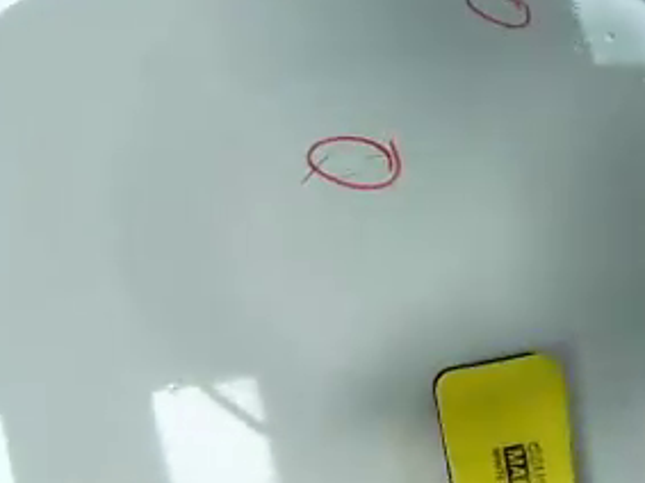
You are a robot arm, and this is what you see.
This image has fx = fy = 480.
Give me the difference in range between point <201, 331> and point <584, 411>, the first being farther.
0.040m
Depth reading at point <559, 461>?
0.151m
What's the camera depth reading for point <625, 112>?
0.200m
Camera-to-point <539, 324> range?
0.188m
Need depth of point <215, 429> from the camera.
0.206m
